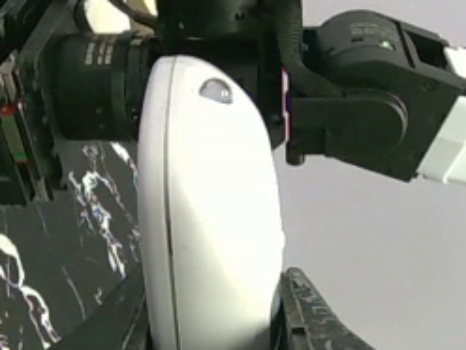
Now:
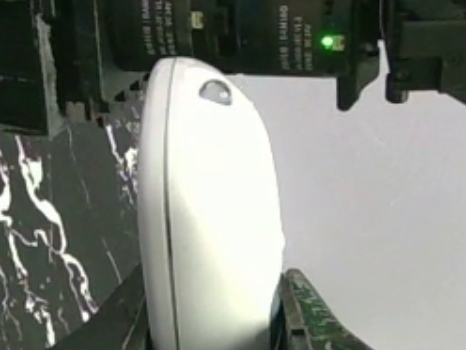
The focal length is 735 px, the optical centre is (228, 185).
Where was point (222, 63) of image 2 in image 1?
hidden
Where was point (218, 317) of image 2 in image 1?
moved
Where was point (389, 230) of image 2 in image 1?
[355, 235]
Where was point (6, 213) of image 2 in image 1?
out of view
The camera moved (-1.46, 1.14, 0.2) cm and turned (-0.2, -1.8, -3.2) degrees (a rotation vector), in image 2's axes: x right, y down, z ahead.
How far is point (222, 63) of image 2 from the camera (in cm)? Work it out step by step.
Match in image 1: hidden, so can't triangulate
Depth: about 31.4 cm
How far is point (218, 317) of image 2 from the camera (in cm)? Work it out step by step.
Match in image 1: it moved, so can't triangulate
Depth: about 10.1 cm
